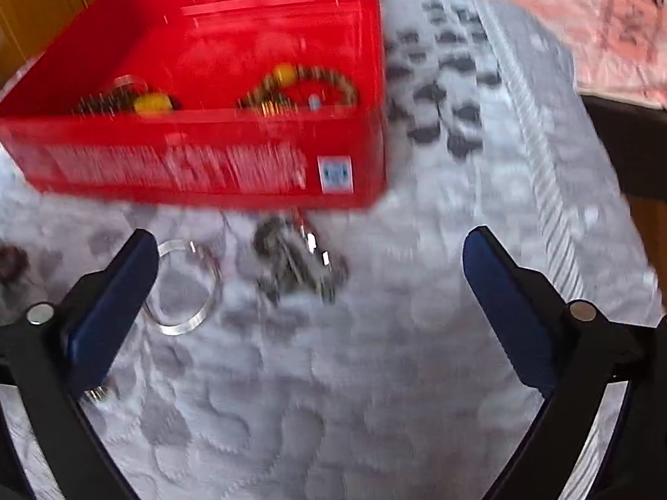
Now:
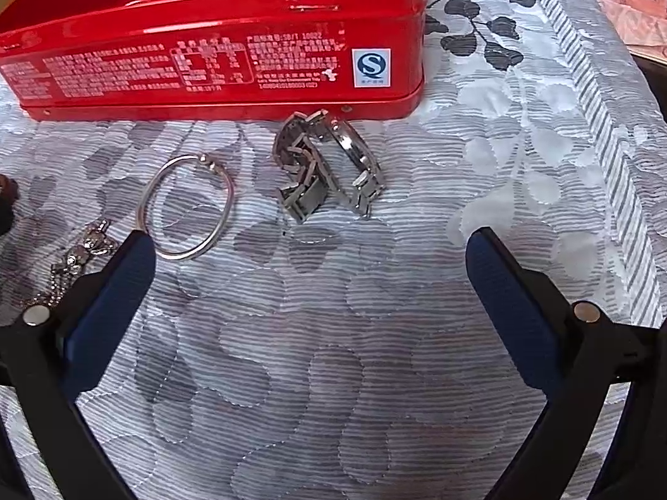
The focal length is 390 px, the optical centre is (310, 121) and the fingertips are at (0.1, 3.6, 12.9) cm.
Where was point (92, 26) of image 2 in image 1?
[91, 125]
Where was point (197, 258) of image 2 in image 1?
[190, 332]
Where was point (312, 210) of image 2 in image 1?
[285, 296]
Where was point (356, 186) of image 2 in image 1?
[320, 281]
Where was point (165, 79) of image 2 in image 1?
[157, 175]
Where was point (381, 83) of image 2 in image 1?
[344, 186]
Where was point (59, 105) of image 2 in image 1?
[61, 183]
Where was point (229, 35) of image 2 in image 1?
[212, 142]
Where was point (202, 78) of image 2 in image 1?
[190, 178]
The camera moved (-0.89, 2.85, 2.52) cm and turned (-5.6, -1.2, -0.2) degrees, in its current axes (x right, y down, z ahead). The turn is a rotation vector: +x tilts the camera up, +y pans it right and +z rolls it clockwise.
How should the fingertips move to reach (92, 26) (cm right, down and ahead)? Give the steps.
In image 1: (91, 125)
Lens distortion: too large to triangulate
Estimated depth ~ 14.9 cm
Right of the camera ~ -9.6 cm
Down from the camera ~ -4.2 cm
From the fingertips = (right, down, depth) - fingertips = (-9.6, -4.2, 14.9) - (0.1, 3.6, 12.9) = (-9.7, -7.8, 2.0) cm
Is that point where the fingertips would close? no
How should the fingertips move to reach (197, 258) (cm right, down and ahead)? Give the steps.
In image 1: (190, 332)
Lens distortion: too large to triangulate
Estimated depth ~ 14.0 cm
Right of the camera ~ -4.4 cm
Down from the camera ~ 5.3 cm
From the fingertips = (right, down, depth) - fingertips = (-4.4, 5.3, 14.0) - (0.1, 3.6, 12.9) = (-4.5, 1.7, 1.1) cm
Is that point where the fingertips would close? no
